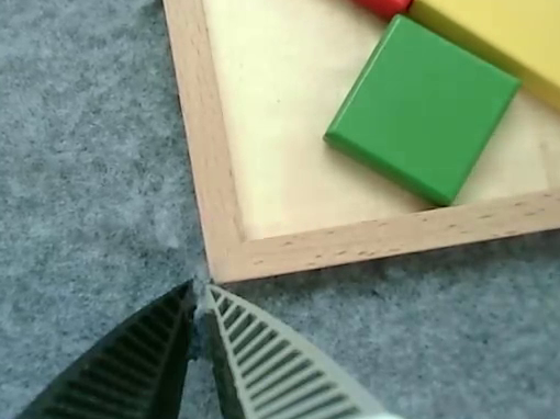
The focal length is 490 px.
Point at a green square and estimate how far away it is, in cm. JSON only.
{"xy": [422, 111], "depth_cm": 11.8}
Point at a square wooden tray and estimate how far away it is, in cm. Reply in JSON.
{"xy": [270, 46], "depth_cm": 13.1}
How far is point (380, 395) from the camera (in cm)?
12.7
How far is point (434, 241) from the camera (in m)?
0.12
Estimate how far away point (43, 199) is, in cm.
13.6
